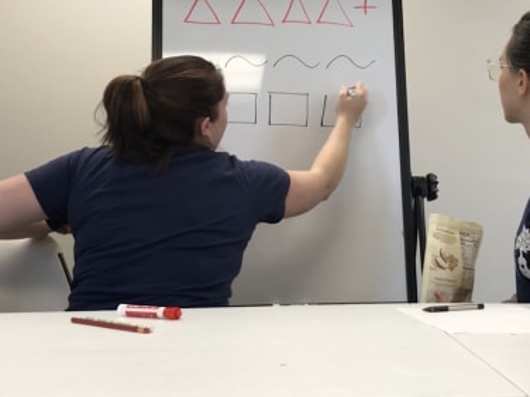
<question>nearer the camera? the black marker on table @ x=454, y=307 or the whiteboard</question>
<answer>the black marker on table</answer>
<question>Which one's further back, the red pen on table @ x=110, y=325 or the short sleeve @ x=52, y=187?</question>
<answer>the short sleeve</answer>
